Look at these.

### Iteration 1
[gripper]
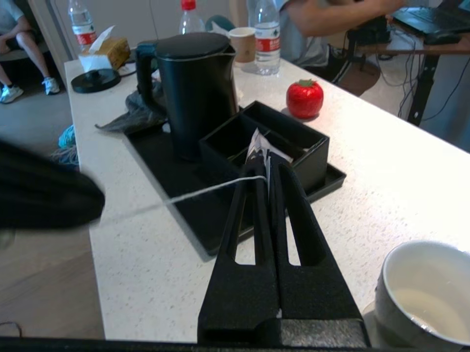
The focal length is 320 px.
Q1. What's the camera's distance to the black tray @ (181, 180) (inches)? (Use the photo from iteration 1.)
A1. Looks like 20.6 inches.

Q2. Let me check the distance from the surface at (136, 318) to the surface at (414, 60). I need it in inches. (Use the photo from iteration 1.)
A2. The distance is about 55.8 inches.


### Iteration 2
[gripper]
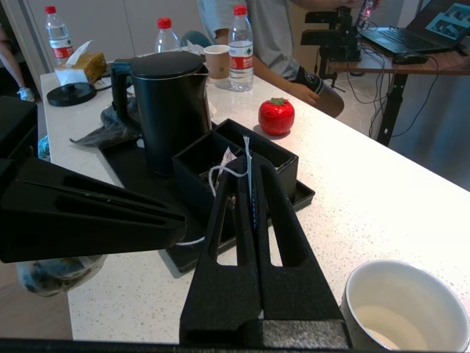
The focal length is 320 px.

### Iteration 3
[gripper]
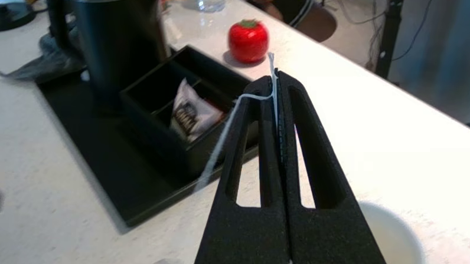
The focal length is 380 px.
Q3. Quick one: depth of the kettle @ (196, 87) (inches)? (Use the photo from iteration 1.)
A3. The camera is 18.8 inches from the kettle @ (196, 87).

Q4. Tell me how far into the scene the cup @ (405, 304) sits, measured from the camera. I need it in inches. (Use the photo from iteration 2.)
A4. Approximately 11.9 inches.


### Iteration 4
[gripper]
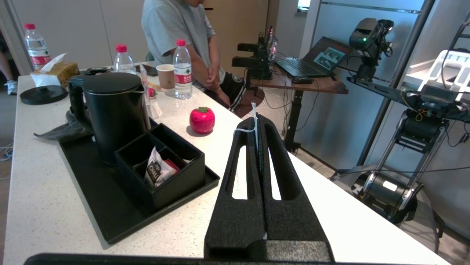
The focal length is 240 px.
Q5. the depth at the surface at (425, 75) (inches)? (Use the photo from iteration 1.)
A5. Approximately 50.0 inches.

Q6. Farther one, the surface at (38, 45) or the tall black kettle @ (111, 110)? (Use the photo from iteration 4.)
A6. Looks like the surface at (38, 45).

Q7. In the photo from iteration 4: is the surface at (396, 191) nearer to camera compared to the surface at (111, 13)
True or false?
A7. true

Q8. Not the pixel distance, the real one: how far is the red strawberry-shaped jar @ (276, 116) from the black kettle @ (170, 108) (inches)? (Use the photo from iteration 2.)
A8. Roughly 9.3 inches in a straight line.

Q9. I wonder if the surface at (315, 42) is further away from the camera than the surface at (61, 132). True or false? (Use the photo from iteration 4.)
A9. true

